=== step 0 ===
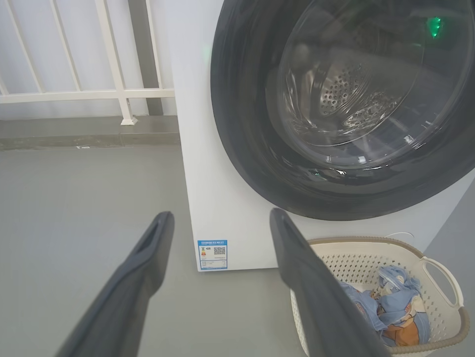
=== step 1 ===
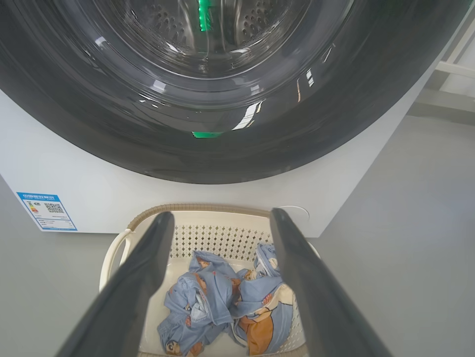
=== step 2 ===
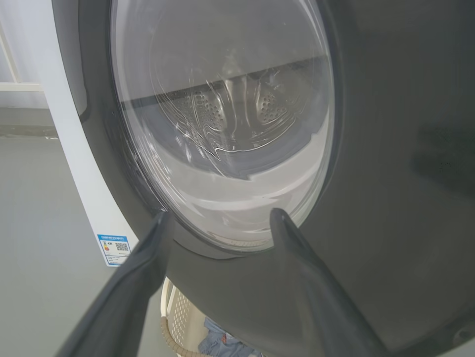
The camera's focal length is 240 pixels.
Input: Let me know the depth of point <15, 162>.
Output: 97.5cm.
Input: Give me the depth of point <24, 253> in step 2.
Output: The camera is 61.2cm from point <24, 253> in step 2.
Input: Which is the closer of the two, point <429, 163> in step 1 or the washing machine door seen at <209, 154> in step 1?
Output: The washing machine door seen at <209, 154> in step 1 is the nearer one.
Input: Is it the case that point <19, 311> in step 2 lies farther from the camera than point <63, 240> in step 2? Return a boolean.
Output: False
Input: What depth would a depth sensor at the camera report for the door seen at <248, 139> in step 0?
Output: Roughly 37.2cm from the viewpoint.
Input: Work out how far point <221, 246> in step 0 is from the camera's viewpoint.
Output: Somewhere near 53.7cm.
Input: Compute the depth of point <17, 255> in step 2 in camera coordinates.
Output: Roughly 60.2cm.
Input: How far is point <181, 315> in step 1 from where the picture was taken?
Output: That's 35.9cm.
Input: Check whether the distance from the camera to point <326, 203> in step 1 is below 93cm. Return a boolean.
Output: True
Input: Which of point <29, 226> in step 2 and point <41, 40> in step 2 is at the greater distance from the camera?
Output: Point <29, 226> in step 2, by depth.
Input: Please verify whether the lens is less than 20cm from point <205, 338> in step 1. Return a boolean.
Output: False
